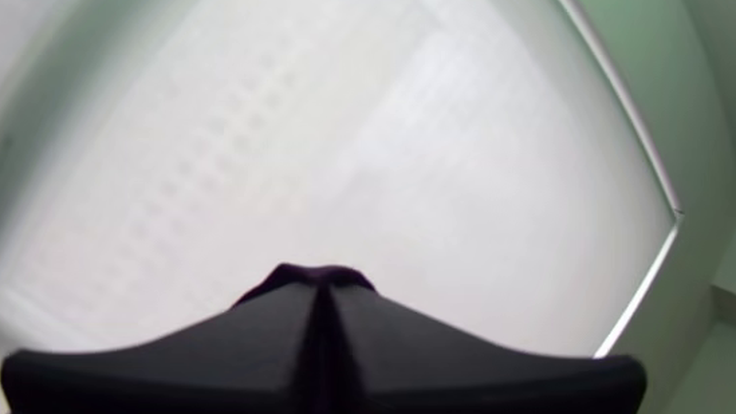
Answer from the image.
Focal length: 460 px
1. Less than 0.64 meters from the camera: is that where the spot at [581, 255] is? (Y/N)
N
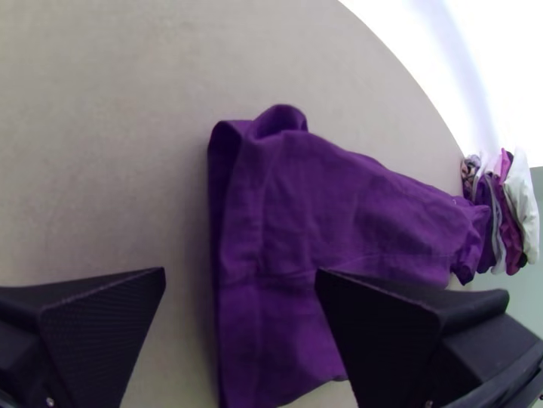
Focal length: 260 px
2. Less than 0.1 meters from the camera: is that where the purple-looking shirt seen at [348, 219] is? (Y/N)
N
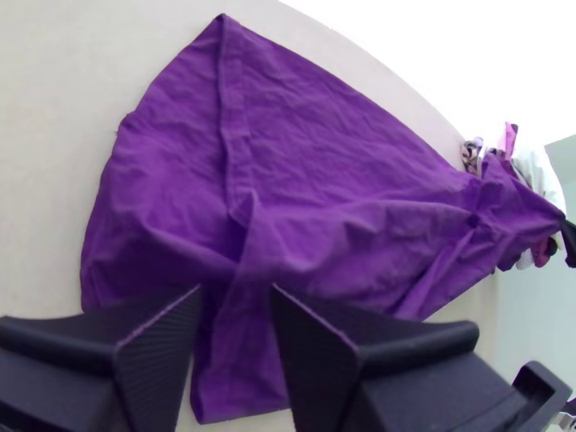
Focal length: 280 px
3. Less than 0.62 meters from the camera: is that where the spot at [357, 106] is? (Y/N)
Y
